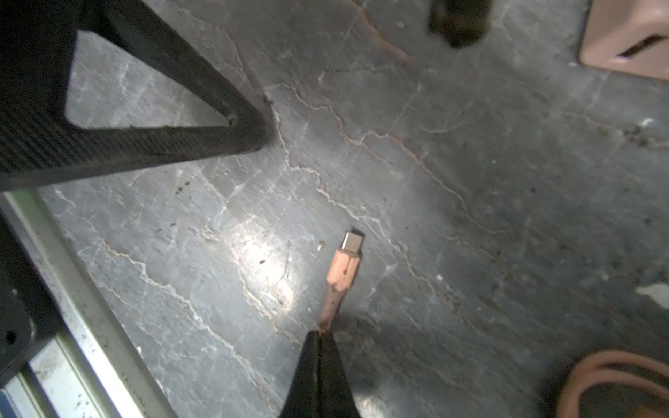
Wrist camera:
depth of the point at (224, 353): 11 centimetres
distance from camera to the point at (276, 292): 11 centimetres
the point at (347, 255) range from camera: 10 centimetres
